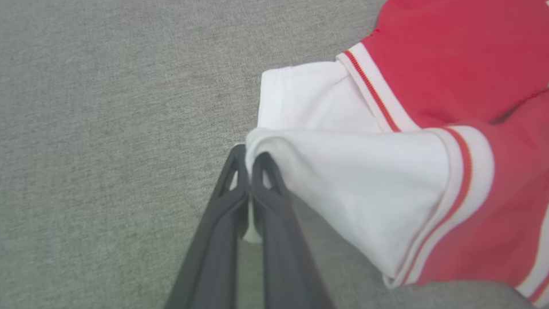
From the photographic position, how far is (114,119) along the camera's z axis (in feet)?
0.515

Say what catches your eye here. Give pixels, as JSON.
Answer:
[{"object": "white sleeve", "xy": [346, 174]}]

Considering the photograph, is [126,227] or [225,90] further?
[225,90]

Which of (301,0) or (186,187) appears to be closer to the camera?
(186,187)

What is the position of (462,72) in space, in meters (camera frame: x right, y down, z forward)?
(0.106, -0.046, 0.156)

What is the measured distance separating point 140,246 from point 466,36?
21.5 cm

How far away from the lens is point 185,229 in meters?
0.137

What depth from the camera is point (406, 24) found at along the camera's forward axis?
0.171m

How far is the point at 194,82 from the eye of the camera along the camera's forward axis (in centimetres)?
16.4

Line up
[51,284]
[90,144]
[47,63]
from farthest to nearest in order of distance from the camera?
[47,63], [90,144], [51,284]

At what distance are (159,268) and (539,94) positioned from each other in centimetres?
21.1

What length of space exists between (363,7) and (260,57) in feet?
0.266

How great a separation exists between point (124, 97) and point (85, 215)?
6.9cm

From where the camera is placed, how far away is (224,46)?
0.174m

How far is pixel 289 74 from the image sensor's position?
161 mm

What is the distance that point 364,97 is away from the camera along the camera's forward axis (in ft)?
0.511

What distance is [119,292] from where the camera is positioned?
130mm

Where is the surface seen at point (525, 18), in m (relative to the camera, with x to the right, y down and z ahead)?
(0.150, -0.081, 0.159)
